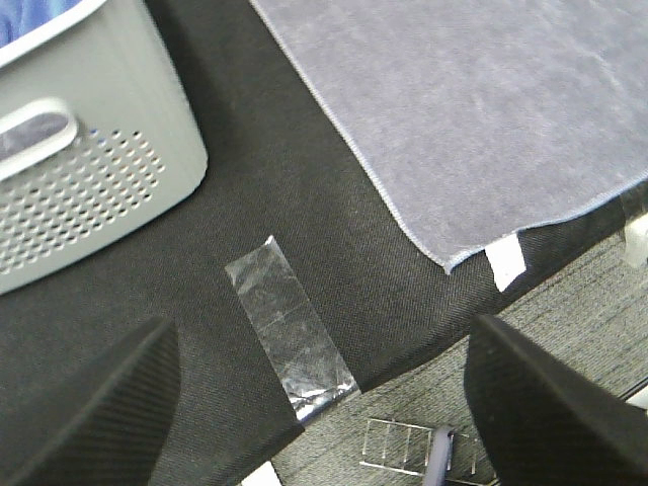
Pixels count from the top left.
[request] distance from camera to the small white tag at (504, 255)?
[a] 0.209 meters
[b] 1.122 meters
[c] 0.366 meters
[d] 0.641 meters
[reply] c
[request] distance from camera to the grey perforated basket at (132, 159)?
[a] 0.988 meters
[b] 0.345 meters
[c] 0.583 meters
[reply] b
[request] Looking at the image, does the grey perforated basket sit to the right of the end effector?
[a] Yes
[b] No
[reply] b
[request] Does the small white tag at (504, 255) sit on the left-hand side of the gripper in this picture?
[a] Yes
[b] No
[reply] b
